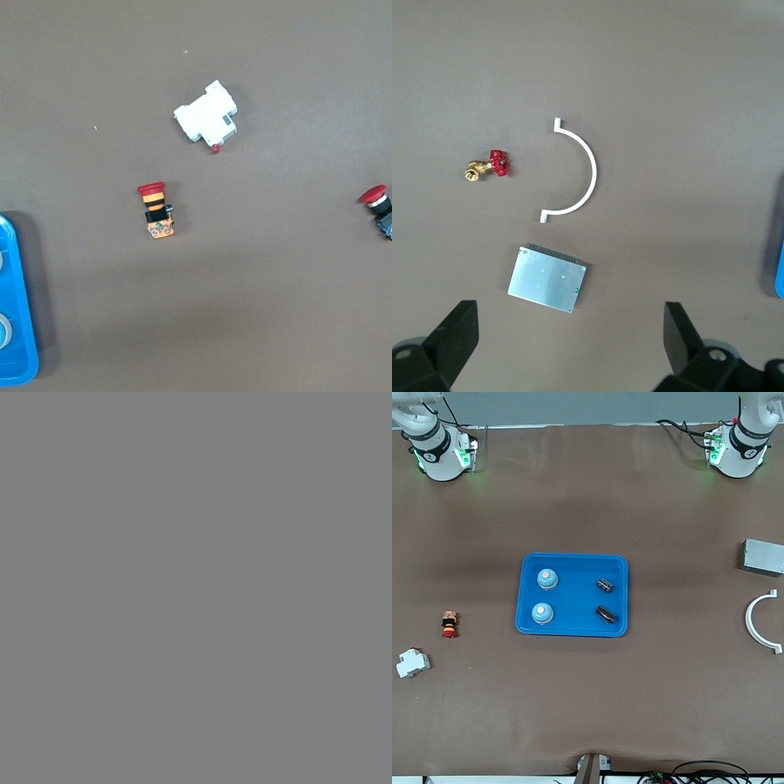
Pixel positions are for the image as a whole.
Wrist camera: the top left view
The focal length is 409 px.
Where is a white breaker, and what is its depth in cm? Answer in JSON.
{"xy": [209, 114], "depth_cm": 54.6}
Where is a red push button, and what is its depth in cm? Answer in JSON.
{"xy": [388, 212], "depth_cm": 57.7}
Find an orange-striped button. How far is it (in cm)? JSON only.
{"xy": [157, 210], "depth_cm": 57.3}
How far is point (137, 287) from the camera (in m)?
0.619
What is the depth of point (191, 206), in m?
0.600
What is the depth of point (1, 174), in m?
0.593
